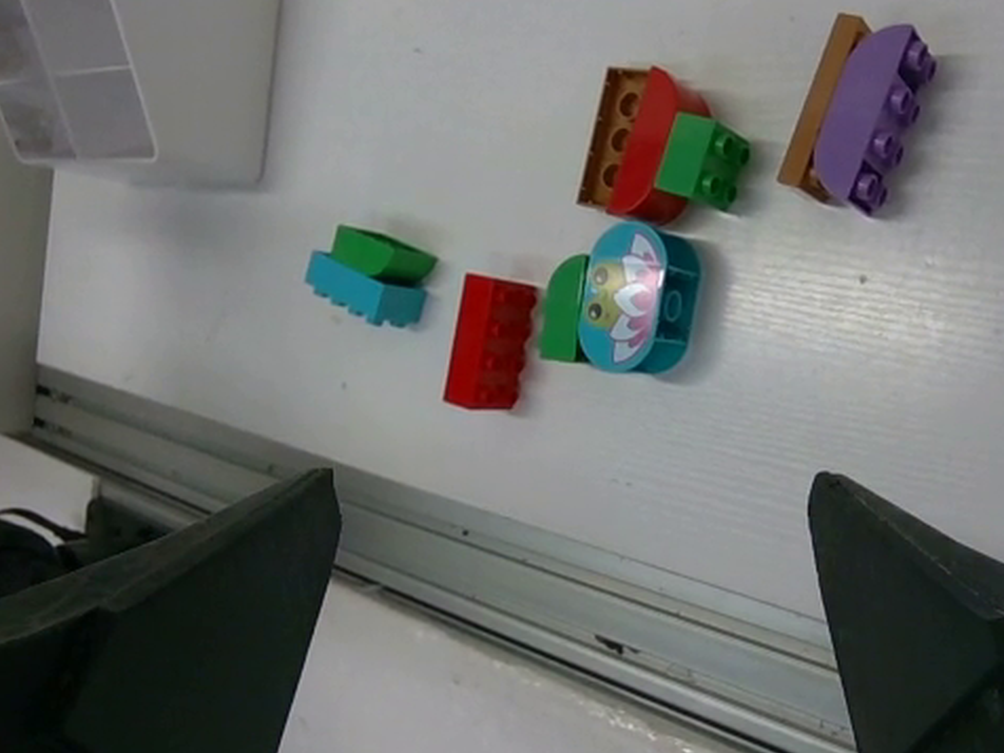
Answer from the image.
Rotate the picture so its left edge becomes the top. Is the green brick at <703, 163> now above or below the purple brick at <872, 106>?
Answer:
above
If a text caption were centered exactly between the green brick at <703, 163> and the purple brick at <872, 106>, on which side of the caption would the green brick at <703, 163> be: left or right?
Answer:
left
